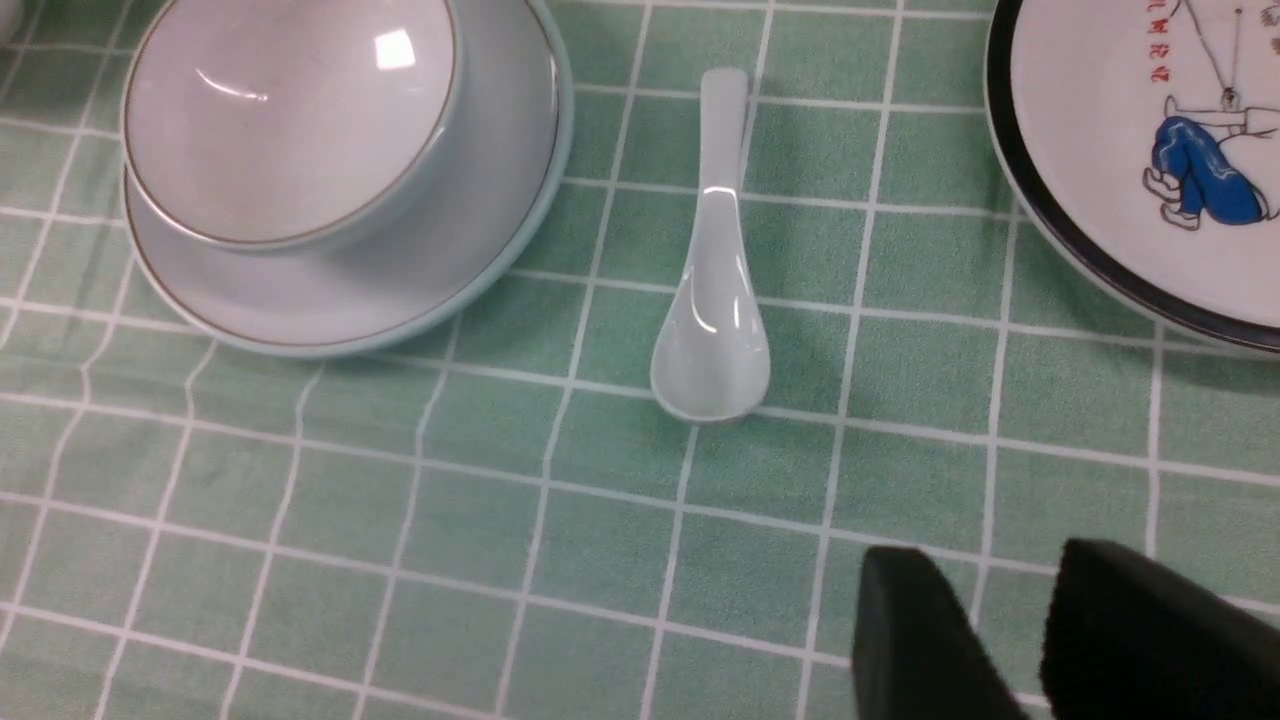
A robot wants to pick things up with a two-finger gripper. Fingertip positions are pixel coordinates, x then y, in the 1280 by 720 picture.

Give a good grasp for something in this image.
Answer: [[656, 256], [776, 244]]

